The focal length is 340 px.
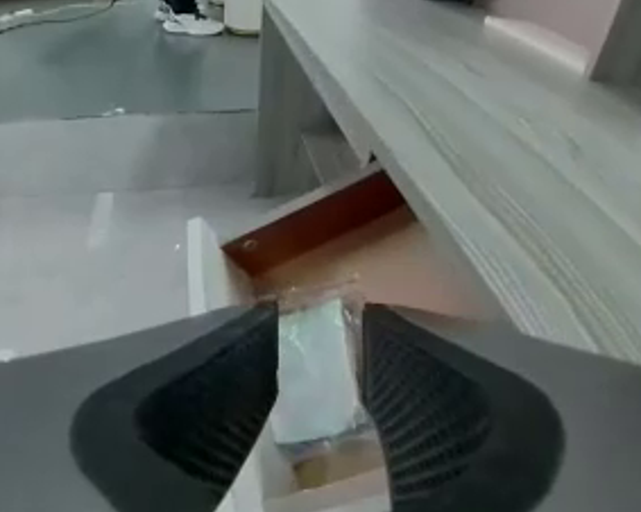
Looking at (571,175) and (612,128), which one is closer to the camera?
(571,175)

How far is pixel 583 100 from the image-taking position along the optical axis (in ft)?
0.77

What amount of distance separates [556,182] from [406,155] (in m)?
0.08

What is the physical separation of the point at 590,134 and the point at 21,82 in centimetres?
153.1

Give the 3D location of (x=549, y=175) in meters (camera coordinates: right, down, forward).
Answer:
(0.115, -0.034, 0.151)

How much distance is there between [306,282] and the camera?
296 mm

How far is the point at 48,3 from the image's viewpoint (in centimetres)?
153.4

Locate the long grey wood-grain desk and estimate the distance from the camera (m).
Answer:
(542, 186), 0.144 m

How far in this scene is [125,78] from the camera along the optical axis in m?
0.98

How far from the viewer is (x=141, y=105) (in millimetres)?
887

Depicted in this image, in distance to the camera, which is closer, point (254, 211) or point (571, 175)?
point (571, 175)

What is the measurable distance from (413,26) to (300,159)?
29.03 inches

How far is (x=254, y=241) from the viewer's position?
0.28m

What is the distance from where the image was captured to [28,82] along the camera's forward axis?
88.9 cm

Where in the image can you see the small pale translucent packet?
(313, 379)

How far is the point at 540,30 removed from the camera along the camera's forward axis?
0.40 m

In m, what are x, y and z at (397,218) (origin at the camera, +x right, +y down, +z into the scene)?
(0.064, -0.029, 0.282)

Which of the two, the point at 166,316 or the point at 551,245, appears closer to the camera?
the point at 551,245

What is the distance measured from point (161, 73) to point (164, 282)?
0.75 meters

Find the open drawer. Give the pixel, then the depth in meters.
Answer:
(313, 220), 0.276 meters
